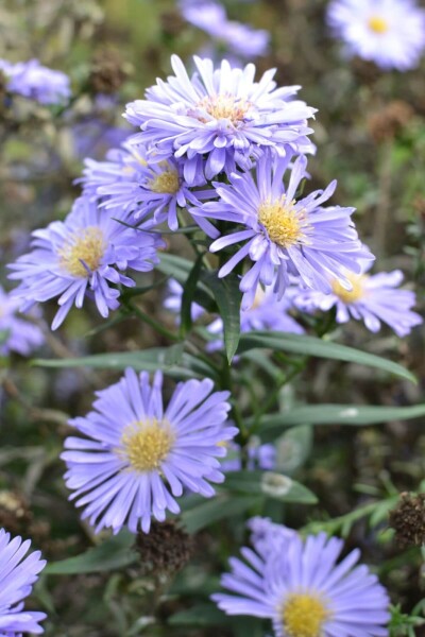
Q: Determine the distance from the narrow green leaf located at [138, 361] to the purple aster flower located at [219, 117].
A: 6.3 centimeters.
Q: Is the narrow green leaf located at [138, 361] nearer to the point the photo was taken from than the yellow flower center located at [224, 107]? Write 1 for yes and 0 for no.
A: 0
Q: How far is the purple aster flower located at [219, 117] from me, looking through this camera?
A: 23.0 centimeters.
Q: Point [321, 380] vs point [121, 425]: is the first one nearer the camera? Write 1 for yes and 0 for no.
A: 0
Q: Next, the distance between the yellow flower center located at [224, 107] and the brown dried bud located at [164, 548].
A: 8.6 centimeters.
